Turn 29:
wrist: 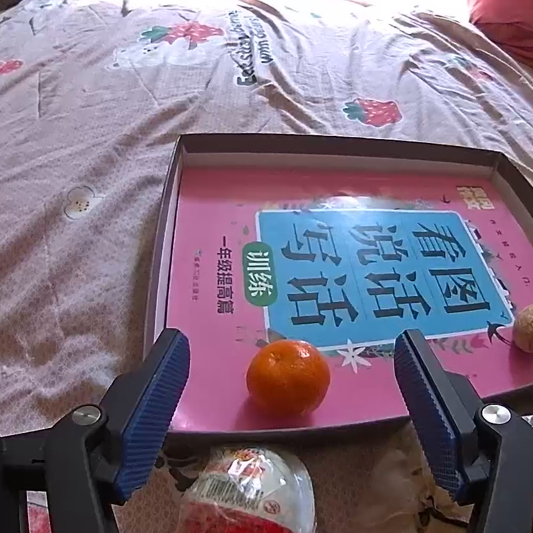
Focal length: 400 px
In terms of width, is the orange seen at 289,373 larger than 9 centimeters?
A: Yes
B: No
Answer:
B
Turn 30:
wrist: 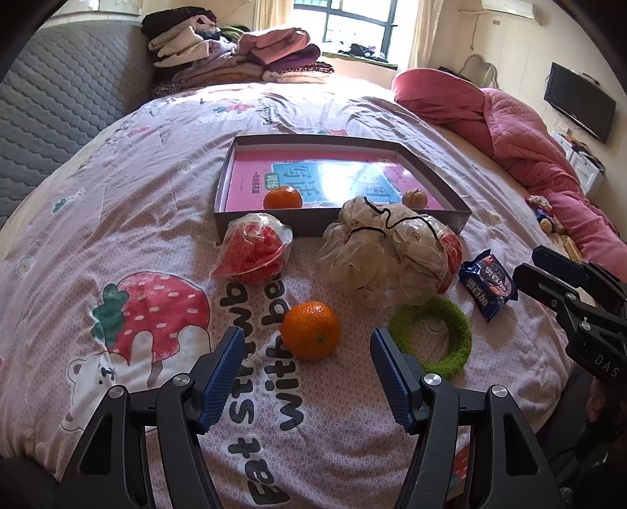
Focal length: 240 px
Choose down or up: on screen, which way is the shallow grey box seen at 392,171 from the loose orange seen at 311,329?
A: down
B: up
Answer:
B
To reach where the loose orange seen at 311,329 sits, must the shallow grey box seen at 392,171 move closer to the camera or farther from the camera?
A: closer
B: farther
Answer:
A
